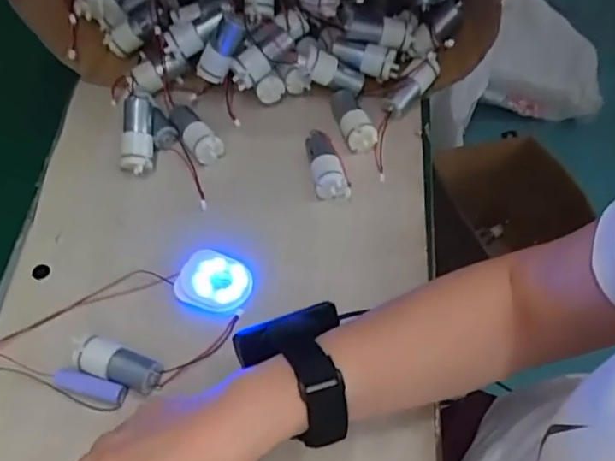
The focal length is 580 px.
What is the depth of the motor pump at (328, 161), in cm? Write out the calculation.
Endpoints: (318, 130), (335, 199)
Real size ≈ 6.1 cm
Size in pixels = sqrt((335 - 318)^2 + (199 - 130)^2) = 71 px
Distance = focal length * real size / size in pixels = 580 * 6.1 / 71 = 49.8 cm
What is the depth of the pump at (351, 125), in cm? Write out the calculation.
Endpoints: (341, 89), (367, 151)
Real size ≈ 6.1 cm
Size in pixels = sqrt((367 - 341)^2 + (151 - 89)^2) = 67 px
Distance = focal length * real size / size in pixels = 580 * 6.1 / 67 = 52.8 cm
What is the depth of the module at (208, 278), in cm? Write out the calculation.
Endpoints: (173, 284), (253, 284)
Real size ≈ 6.3 cm
Size in pixels = 253 - 173 = 80 px
Distance = focal length * real size / size in pixels = 580 * 6.3 / 80 = 45.7 cm
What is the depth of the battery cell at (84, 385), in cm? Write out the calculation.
Endpoints: (53, 375), (124, 399)
Real size ≈ 5.3 cm
Size in pixels = sqrt((124 - 53)^2 + (399 - 375)^2) = 75 px
Distance = focal length * real size / size in pixels = 580 * 5.3 / 75 = 41.0 cm
